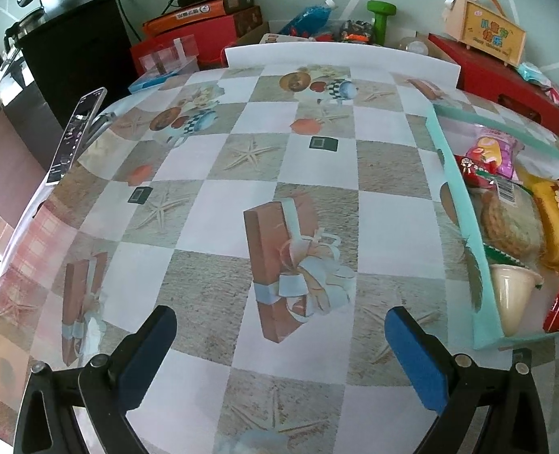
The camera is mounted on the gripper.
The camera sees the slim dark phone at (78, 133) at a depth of 25.3 centimetres.
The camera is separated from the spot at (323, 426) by 9.5 centimetres.
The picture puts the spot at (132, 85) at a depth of 42.6 centimetres.
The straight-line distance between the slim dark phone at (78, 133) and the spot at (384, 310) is 41.5 centimetres.
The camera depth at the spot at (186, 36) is 41.3 centimetres.
